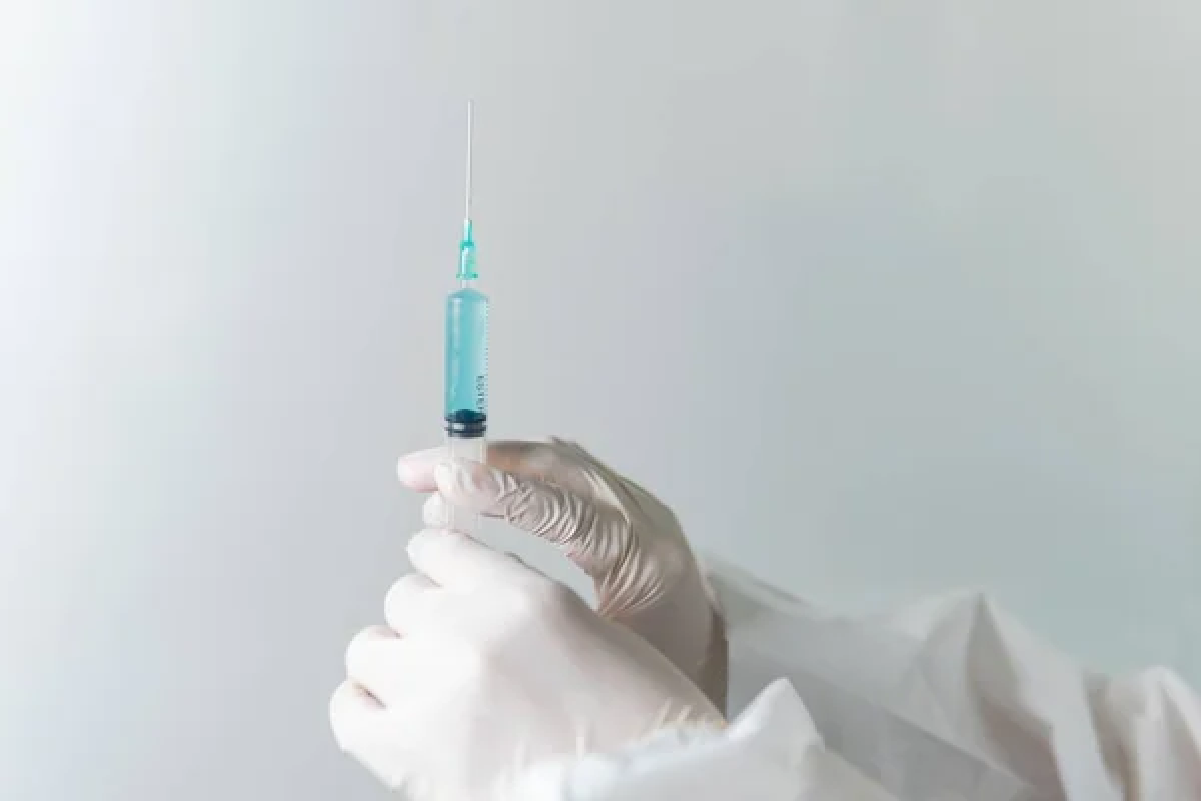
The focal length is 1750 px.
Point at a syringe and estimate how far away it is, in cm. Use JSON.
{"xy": [467, 351], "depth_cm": 55.2}
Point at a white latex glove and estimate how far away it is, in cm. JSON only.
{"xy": [595, 539], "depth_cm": 56.6}
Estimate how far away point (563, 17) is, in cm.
66.8
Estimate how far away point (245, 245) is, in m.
0.64
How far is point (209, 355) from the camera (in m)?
0.64
